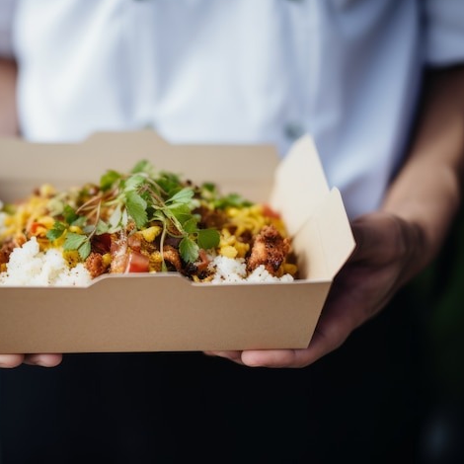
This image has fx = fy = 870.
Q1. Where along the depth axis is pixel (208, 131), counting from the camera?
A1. 56.3cm

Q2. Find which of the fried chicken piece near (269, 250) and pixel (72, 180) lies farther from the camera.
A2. Pixel (72, 180)

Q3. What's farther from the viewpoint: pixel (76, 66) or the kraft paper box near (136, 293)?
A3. Pixel (76, 66)

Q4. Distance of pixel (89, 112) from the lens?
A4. 57.3cm

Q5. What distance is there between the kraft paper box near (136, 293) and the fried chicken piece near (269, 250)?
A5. 8.4cm

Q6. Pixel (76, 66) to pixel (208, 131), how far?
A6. 9.7cm

